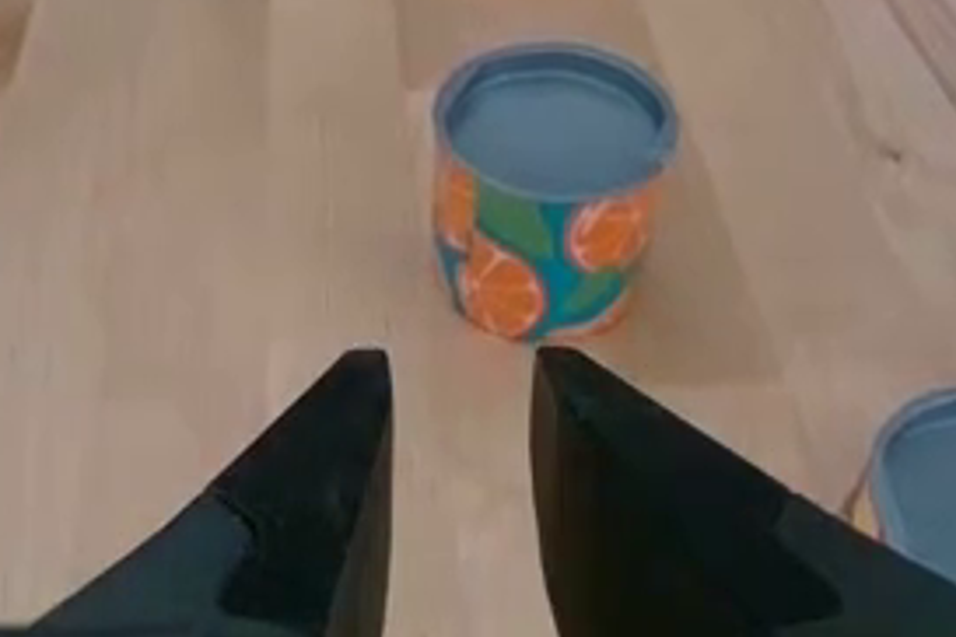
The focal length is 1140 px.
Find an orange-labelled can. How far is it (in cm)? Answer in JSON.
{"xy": [551, 183], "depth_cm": 29.2}
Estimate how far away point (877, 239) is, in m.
0.344
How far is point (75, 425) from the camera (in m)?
0.302
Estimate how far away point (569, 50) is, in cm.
32.1
